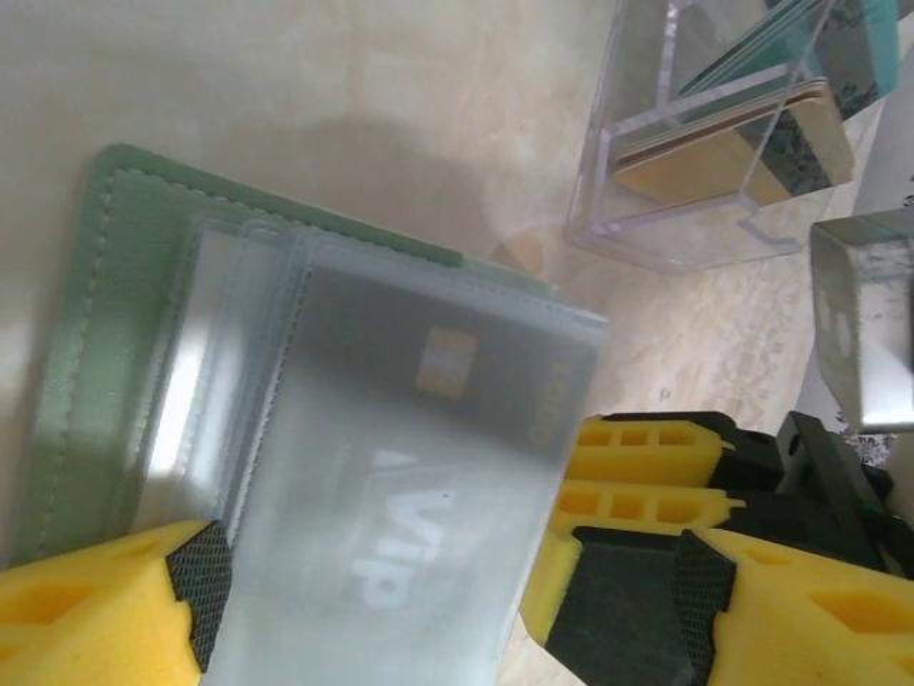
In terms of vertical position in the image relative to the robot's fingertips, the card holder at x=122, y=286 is further up.
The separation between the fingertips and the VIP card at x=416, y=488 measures 2.2 cm.
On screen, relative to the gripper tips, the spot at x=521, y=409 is higher.
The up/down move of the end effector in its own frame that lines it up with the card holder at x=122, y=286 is 4.4 cm up.
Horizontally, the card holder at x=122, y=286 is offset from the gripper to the left.
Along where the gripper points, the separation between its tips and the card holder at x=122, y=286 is 0.9 cm.
